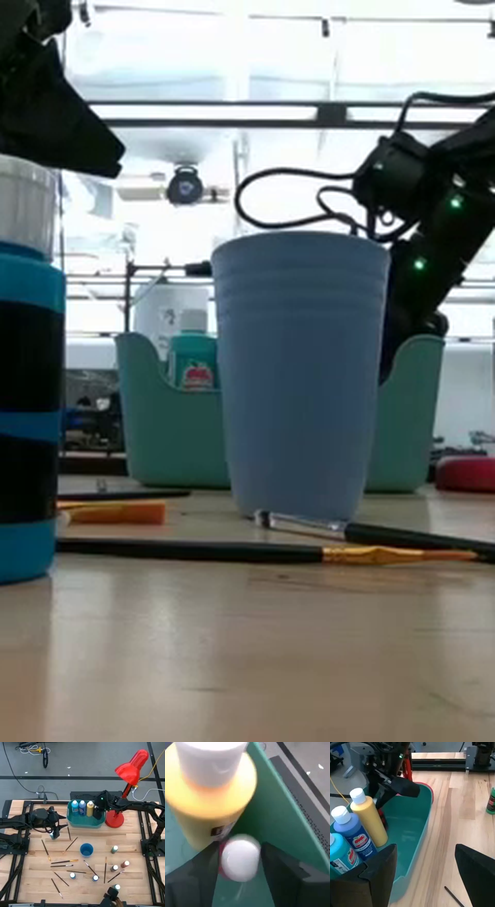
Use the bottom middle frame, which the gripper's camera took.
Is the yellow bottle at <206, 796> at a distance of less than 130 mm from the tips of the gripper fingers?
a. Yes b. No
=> a. Yes
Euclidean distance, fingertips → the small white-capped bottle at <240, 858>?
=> 0.012 m
